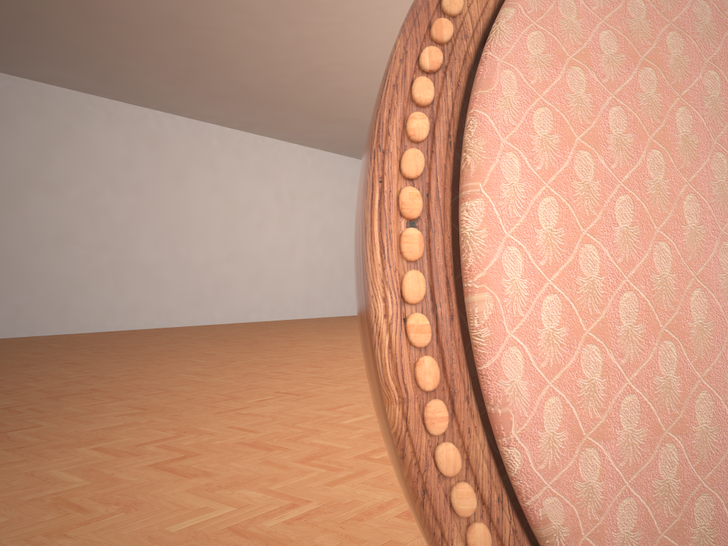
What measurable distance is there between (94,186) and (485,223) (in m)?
11.5

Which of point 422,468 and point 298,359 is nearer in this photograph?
point 422,468

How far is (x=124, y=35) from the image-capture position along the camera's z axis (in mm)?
8133

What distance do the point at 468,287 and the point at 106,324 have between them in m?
11.5

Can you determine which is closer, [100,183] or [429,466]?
[429,466]

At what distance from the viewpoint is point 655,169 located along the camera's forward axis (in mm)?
214

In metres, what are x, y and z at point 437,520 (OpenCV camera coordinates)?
(0.02, 0.08, 0.21)

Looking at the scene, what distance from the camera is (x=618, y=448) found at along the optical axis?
0.20m

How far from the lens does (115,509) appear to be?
81.7 inches

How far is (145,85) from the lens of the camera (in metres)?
10.2

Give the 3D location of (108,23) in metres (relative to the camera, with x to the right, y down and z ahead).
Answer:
(-3.16, -3.17, 7.78)

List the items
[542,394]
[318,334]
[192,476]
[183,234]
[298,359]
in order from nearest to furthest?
[542,394], [192,476], [298,359], [318,334], [183,234]

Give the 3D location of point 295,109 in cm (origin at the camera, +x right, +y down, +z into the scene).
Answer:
(-127, -315, 1163)

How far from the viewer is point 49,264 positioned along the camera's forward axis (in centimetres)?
1003

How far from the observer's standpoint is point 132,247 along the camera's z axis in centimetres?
1117

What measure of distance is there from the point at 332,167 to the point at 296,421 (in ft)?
41.0

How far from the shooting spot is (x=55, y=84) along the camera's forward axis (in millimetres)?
10050

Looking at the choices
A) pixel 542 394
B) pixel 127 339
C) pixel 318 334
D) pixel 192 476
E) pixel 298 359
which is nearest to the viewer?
pixel 542 394

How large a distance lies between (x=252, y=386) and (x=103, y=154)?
7.70 metres

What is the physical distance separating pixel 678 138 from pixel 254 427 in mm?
3230

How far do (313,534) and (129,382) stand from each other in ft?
11.5

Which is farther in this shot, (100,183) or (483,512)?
(100,183)

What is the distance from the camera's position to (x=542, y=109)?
21 cm
